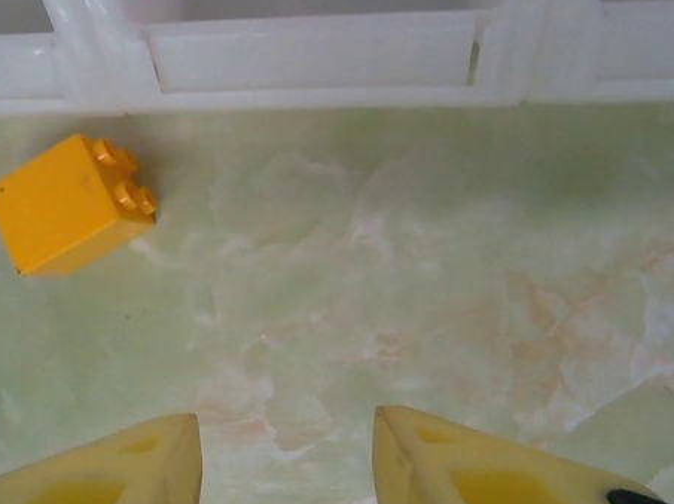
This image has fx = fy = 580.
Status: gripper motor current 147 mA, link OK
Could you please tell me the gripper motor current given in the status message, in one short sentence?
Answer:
The gripper motor current is 147 mA.
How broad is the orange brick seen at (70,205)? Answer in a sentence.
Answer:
From the image, the width of the orange brick seen at (70,205) is estimated at 0.050 meters.
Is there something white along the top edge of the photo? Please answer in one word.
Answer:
Yes
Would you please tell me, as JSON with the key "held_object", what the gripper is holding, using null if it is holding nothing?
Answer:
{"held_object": null}
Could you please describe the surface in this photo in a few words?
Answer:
A pale green, marble-patterned surface
